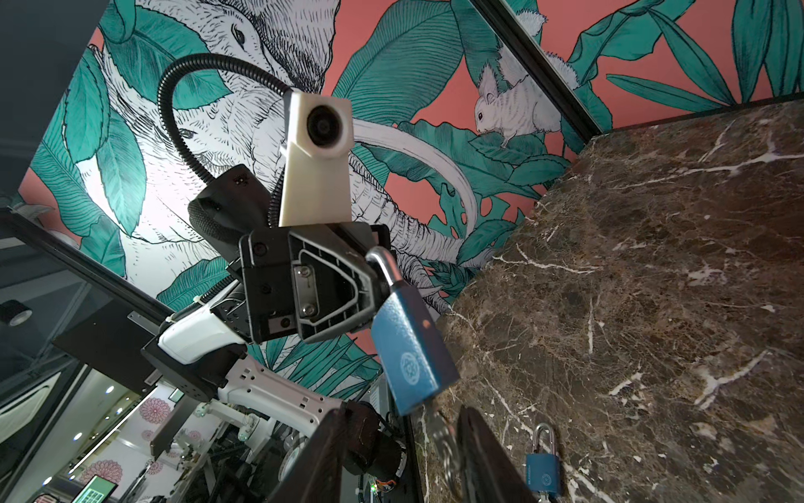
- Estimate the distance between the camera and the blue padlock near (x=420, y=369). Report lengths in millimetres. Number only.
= 93
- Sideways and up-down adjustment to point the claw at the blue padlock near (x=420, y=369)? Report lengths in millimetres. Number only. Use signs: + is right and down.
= (+8, -16)
